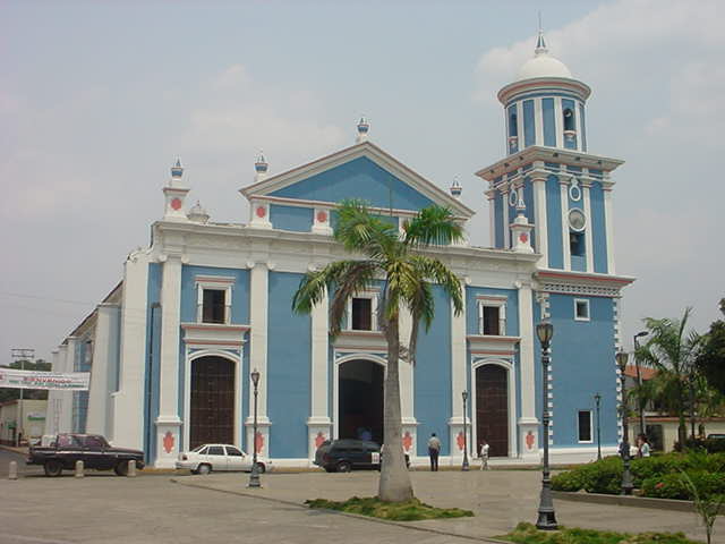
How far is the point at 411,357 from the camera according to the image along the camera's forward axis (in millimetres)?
20062

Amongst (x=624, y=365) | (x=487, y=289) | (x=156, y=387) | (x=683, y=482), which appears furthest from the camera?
(x=487, y=289)

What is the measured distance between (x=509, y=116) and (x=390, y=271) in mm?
26631

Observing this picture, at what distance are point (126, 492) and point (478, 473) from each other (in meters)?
14.8

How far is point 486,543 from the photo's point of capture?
13359mm

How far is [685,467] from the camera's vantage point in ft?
62.2

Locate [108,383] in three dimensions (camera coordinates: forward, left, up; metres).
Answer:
(34.94, 10.12, -4.44)

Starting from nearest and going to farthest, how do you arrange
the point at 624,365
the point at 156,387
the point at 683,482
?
the point at 683,482, the point at 624,365, the point at 156,387

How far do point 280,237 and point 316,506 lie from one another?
18.7 m

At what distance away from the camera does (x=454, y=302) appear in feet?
66.4

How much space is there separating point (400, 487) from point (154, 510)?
510 cm

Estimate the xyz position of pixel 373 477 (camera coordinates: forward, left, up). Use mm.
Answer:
(29453, -361, -6897)

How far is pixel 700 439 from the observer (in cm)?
3838

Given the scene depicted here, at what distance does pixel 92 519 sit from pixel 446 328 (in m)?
24.3

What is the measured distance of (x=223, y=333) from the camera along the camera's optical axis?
34.8 m

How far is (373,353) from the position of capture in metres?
37.2

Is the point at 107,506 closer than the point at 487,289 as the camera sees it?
Yes

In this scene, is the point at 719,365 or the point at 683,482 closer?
the point at 683,482

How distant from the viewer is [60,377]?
37.6 meters

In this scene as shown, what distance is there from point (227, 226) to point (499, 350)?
1352 centimetres

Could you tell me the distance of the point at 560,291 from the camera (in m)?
41.6

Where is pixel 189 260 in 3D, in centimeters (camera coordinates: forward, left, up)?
(3478, 684, 47)
